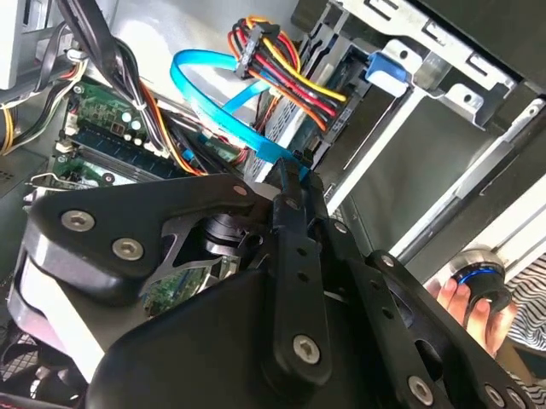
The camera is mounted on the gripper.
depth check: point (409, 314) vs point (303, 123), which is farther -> point (303, 123)
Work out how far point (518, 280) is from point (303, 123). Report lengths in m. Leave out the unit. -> 0.727
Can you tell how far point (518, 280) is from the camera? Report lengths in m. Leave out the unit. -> 0.673
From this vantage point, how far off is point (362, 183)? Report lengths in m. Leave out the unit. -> 0.289
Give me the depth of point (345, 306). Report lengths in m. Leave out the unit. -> 0.090
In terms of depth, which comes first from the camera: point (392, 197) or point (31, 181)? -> point (392, 197)
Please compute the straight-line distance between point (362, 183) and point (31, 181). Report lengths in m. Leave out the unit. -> 0.290
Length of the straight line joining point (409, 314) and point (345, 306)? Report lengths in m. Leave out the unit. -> 0.027
